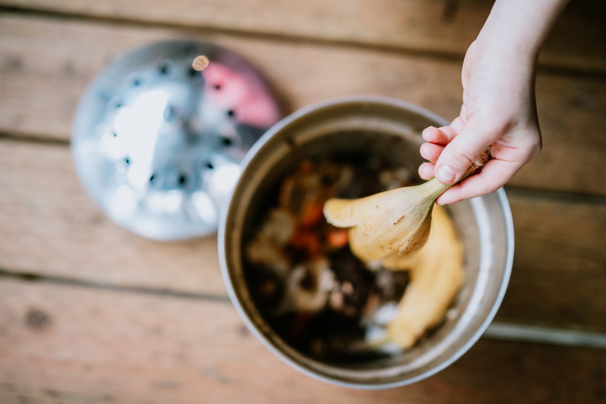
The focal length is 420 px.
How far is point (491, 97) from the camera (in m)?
0.242
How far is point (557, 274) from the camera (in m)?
0.378
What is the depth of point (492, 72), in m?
0.247
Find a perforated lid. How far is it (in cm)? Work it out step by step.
Pixel: (169, 137)
Edges: (104, 211), (239, 57)
Apparent size = sqrt((239 - 104)^2 + (211 - 57)^2) = 205 px
Physical size: about 17.3 cm
Distance from the camera = focal length * physical size / apparent size = 420 * 17.3 / 205 = 35.4 cm
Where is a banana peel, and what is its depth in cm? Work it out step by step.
Pixel: (427, 280)
Edges: (404, 347), (449, 217)
Apparent size = sqrt((449 - 404)^2 + (347 - 217)^2) = 138 px
Physical size: about 10.9 cm
Distance from the camera = focal length * physical size / apparent size = 420 * 10.9 / 138 = 33.2 cm
